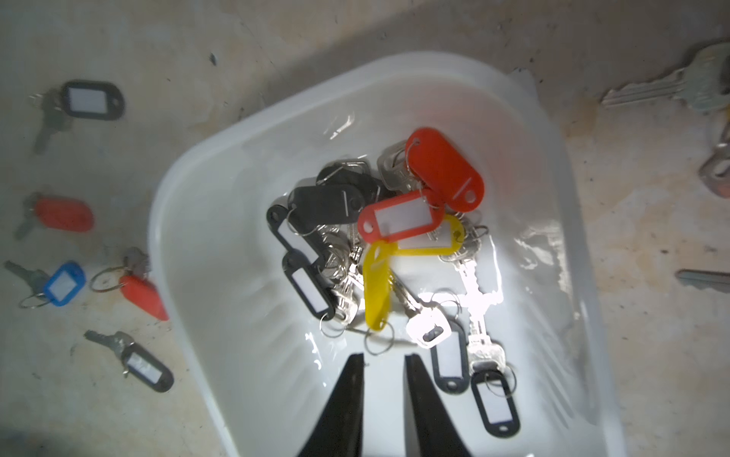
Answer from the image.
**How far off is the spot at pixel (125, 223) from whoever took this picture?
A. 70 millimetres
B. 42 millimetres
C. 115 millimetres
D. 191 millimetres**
D

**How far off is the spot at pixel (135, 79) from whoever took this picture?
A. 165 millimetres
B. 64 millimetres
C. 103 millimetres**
A

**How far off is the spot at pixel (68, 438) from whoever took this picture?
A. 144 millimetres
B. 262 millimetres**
B

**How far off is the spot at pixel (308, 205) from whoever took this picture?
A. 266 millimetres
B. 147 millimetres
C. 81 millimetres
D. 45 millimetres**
B

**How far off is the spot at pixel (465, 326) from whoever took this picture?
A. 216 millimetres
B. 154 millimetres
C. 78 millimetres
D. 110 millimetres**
B

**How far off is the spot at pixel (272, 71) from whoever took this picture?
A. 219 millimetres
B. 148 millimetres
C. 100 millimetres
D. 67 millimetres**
B

